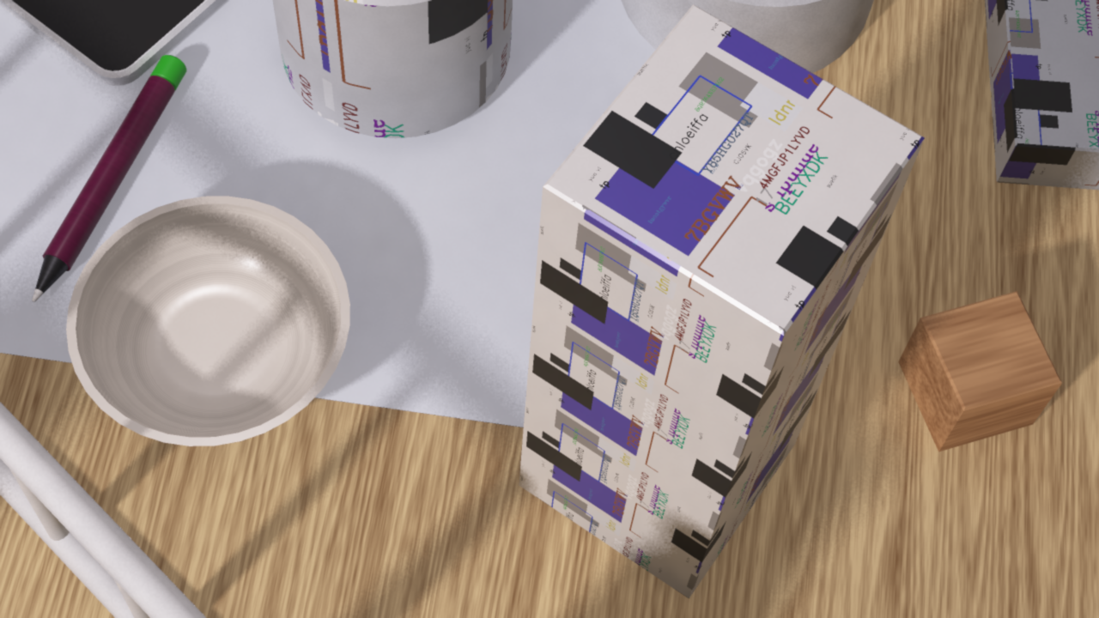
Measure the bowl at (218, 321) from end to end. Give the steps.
Actual size ≈ 9.1 cm
Endpoints: (67, 321), (349, 321)
Size in the image = 349 − 67 = 282 px
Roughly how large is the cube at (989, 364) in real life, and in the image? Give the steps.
Actual size ≈ 4.7 cm
Endpoints: (914, 398), (1041, 341)
Size in the image = √((1041 − 914)² + (398 − 341)²) = 139 px
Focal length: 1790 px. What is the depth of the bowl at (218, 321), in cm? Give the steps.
Distance = focal length × actual size ÷ size in the image = 1790 × 9.1 ÷ 282 = 57.8 cm
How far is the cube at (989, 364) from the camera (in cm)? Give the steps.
Distance = focal length × actual size ÷ size in the image = 1790 × 4.7 ÷ 139 = 60.5 cm
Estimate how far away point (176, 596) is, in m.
0.47
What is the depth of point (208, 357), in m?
0.60
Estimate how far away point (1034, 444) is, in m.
0.61
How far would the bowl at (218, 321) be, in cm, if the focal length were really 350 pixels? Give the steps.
Distance = focal length × actual size ÷ size in the image = 350 × 9.1 ÷ 282 = 11.3 cm
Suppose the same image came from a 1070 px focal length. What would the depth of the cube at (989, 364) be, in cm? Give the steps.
Distance = focal length × actual size ÷ size in the image = 1070 × 4.7 ÷ 139 = 36.2 cm
